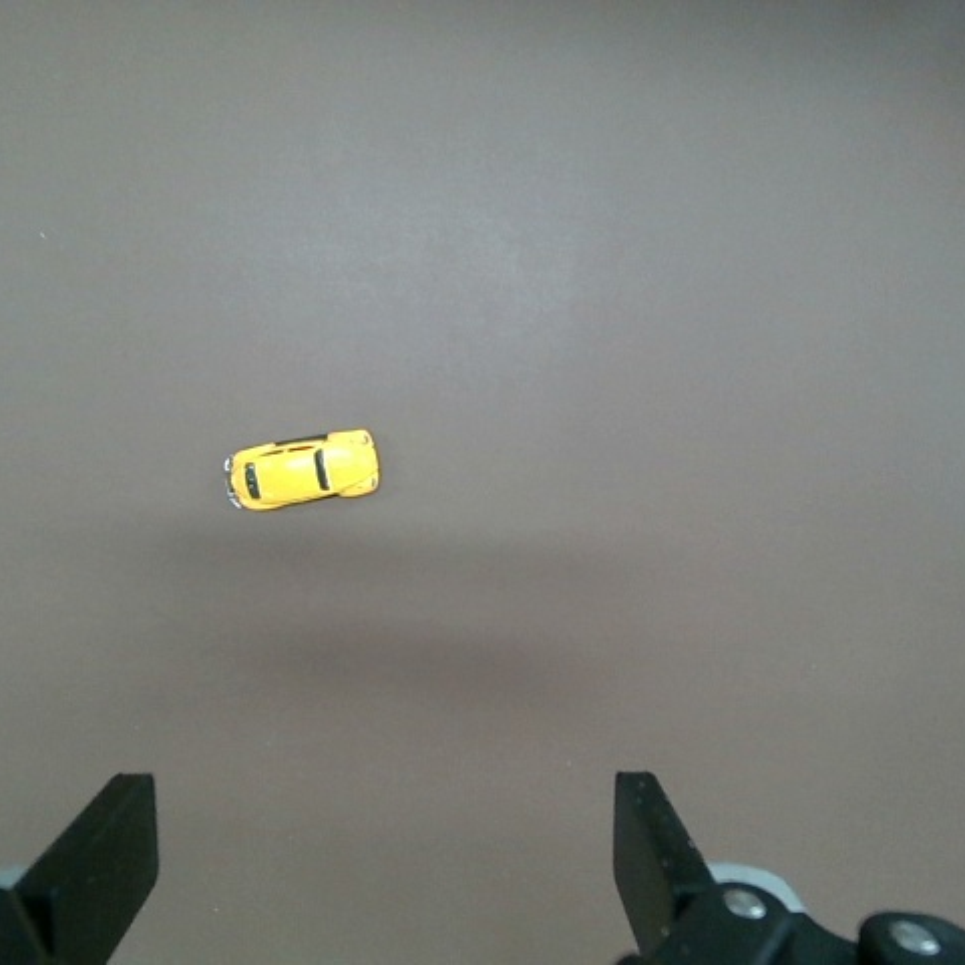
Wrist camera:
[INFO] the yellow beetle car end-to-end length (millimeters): 107
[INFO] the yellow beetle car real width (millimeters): 42
